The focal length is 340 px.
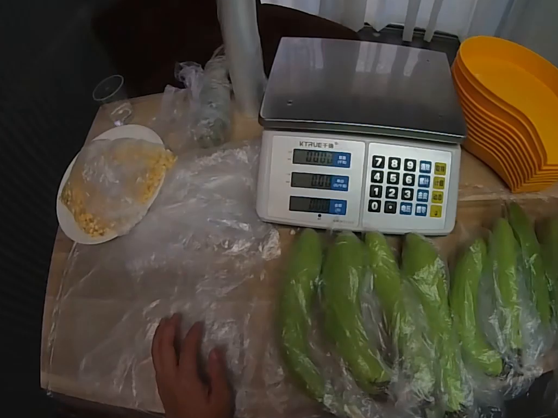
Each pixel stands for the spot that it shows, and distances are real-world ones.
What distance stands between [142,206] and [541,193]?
690 millimetres

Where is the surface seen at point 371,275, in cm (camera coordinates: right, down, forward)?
(11.6, 8.4, 40.5)

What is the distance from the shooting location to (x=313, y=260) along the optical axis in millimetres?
423

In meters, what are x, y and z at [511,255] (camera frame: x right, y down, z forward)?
(0.322, 0.064, 0.383)

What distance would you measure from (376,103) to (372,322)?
1737 mm

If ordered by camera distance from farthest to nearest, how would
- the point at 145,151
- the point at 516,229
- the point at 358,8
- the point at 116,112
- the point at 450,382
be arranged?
1. the point at 358,8
2. the point at 116,112
3. the point at 145,151
4. the point at 516,229
5. the point at 450,382

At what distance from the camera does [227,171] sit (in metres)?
0.52

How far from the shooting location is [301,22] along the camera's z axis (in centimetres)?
147.3

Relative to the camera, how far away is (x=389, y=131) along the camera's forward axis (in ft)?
1.37

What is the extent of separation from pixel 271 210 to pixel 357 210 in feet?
0.38

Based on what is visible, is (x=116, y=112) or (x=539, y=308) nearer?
(x=539, y=308)

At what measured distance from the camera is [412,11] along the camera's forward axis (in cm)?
161.8

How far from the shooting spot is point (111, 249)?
498 millimetres

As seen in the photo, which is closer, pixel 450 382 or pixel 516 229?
pixel 450 382

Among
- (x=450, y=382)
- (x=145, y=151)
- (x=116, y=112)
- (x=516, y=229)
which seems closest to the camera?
(x=450, y=382)

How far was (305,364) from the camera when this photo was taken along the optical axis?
1.170 ft

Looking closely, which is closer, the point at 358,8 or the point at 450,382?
the point at 450,382

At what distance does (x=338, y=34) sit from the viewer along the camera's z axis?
146.3 centimetres

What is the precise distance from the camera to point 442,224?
42.5 centimetres

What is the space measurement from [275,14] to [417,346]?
163.0 cm

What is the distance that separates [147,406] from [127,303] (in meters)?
0.15

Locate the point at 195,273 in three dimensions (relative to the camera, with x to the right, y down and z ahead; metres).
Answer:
(-0.122, 0.091, 0.467)

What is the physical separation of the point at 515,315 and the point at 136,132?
69.5cm
